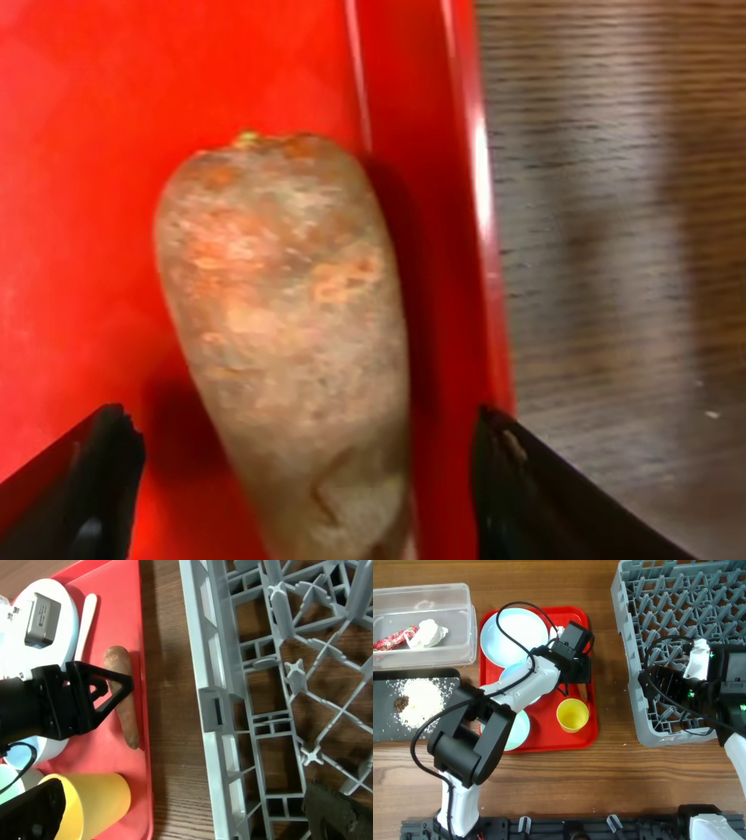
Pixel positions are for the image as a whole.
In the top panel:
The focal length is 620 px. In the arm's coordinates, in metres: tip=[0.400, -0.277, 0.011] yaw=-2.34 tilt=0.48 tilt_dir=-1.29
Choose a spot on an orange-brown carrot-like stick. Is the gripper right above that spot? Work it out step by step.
Orange-brown carrot-like stick: pixel (288, 332)
Going straight down, the gripper lands at: (299, 438)
Offset right in the image: about -0.005 m
Offset up in the image: about 0.021 m
Image right, in the arm's axes = (cos(yaw), sin(yaw)) = (cos(-2.34), sin(-2.34)) = (-0.696, -0.718)
Image up, in the arm's axes = (-sin(yaw), cos(yaw)) = (0.718, -0.696)
Move = offset right * image right + offset up * image up = -0.005 * (-0.696, -0.718) + 0.021 * (0.718, -0.696) = (0.019, -0.011) m
Target = tip + move = (0.400, -0.277) + (0.019, -0.011) = (0.419, -0.288) m
Distance to move = sqrt(0.019^2 + (-0.011)^2) = 0.022 m
Lined up (within 0.02 m)? 0.022 >= 0.02, so no
